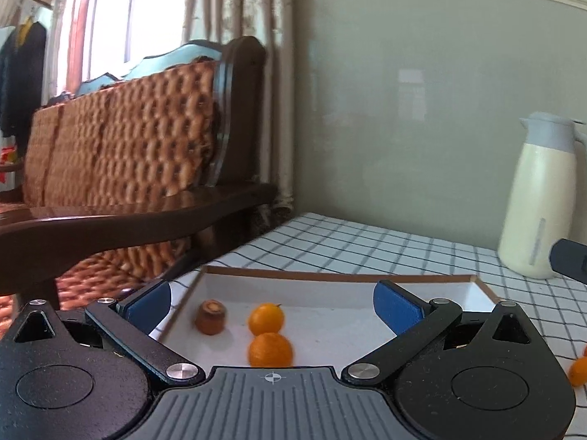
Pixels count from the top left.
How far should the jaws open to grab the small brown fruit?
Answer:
~0.031 metres
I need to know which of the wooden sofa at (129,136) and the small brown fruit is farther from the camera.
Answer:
the wooden sofa
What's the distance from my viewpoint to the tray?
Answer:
~0.326 metres
